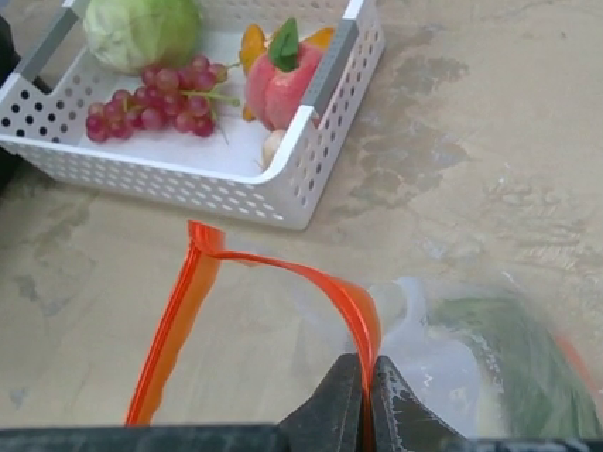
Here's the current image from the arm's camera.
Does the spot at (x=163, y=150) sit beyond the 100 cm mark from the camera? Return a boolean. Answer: False
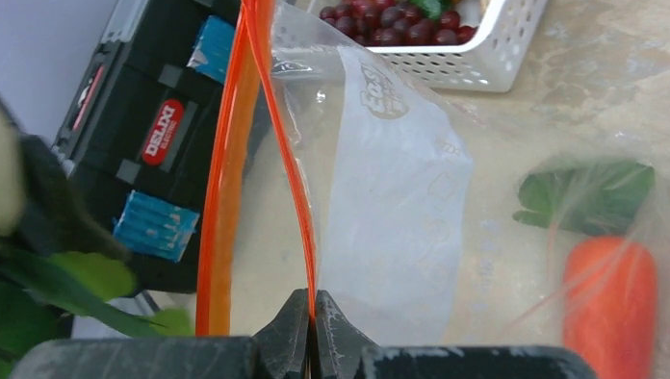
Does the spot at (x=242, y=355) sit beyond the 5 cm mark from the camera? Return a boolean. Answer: False
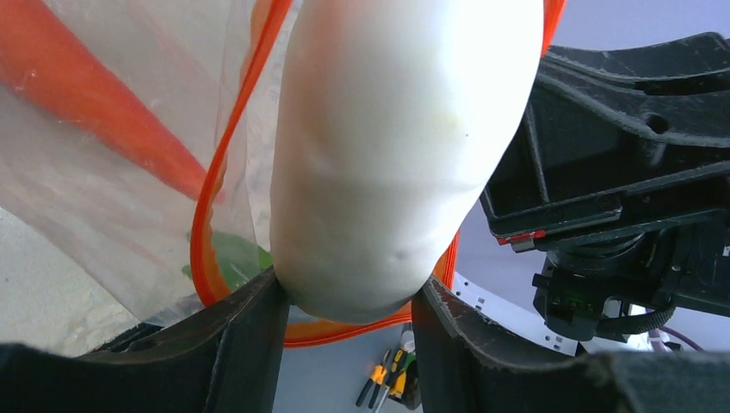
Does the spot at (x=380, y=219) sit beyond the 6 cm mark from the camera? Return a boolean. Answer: True
